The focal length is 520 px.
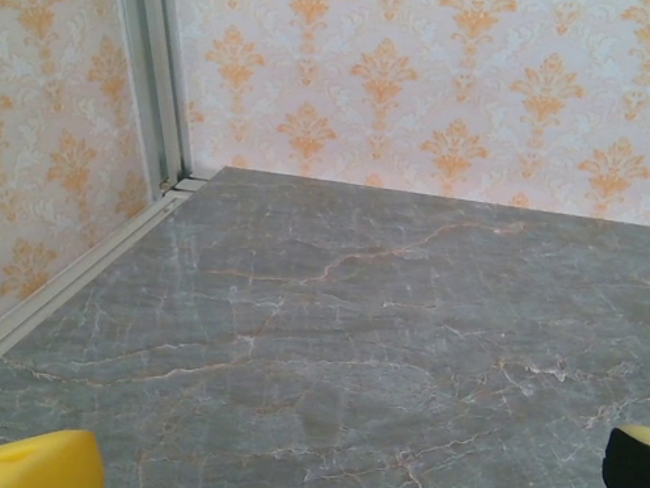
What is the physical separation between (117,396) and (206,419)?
0.160ft

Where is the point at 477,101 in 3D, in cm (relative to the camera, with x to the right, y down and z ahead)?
(13.6, -12.6, 45.7)

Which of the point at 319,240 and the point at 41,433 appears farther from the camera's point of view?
the point at 319,240

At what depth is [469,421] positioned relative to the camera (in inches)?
9.74

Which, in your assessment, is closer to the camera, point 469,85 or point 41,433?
point 41,433

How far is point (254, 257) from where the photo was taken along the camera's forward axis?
37.5 centimetres

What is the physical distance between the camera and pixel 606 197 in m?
0.462

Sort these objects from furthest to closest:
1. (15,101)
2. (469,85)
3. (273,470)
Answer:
(469,85) > (15,101) > (273,470)

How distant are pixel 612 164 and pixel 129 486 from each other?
0.446 metres

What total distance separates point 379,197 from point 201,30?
232 mm

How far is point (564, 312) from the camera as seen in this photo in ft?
1.070

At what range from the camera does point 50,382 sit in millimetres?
264

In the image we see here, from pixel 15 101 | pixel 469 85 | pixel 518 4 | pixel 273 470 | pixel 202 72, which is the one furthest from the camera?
pixel 202 72

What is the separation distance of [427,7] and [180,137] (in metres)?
0.273

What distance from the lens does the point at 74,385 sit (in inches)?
10.39

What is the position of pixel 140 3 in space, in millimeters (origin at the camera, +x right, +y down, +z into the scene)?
(-163, -212, 467)

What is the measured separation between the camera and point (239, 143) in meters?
0.538

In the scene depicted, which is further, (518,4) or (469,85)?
(469,85)

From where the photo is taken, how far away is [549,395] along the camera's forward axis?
0.263 metres

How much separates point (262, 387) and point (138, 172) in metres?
0.333

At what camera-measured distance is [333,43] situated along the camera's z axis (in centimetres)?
46.9

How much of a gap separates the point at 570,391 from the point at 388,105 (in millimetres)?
306

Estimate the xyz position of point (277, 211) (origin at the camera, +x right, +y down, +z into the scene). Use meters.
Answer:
(-0.040, -0.027, 0.441)
